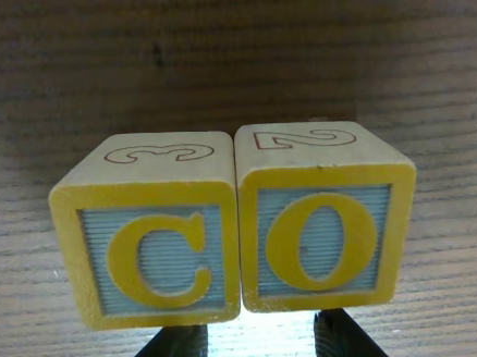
**Question:** Fingertips: closer than 11 cm to the yellow-topped cube at (327, 180)?
Options: Yes | No
**Answer:** Yes

